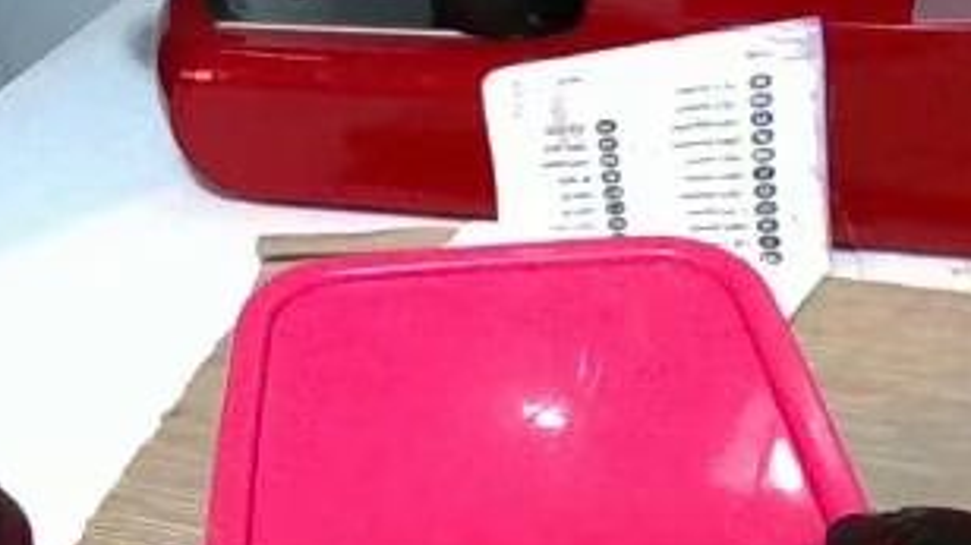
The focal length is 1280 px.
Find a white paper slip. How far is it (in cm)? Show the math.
Location: (676, 137)
Edges: (496, 166), (824, 166)
Size in the image = 824 - 496 = 328 px
True size ≈ 6.9 cm
Distance from the camera = focal length * true size / size in the image = 1280 * 6.9 / 328 = 26.9 cm
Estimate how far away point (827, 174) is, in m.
0.26
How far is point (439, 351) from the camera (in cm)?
14.6
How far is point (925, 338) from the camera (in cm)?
24.6
